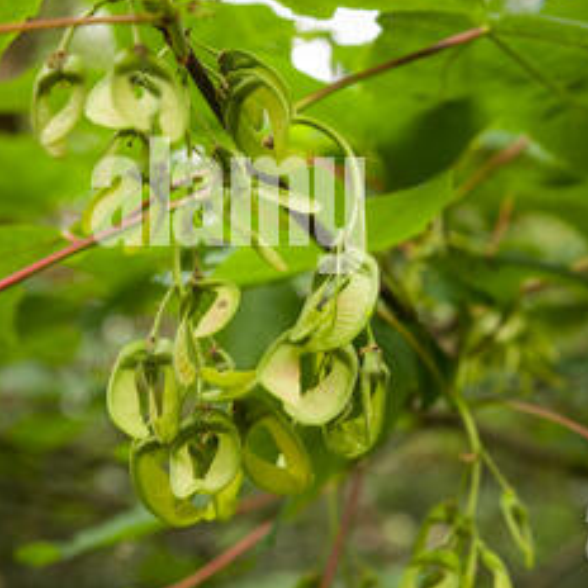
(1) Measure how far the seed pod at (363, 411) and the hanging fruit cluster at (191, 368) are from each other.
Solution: 1.7 inches
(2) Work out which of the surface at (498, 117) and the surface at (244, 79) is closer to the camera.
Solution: The surface at (244, 79)
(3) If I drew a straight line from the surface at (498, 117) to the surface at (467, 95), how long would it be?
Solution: 0.8 inches
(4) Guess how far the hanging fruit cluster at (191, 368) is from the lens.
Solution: 13.3 inches
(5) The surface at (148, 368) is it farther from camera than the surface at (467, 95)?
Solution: No
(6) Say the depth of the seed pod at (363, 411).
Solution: 13.7 inches
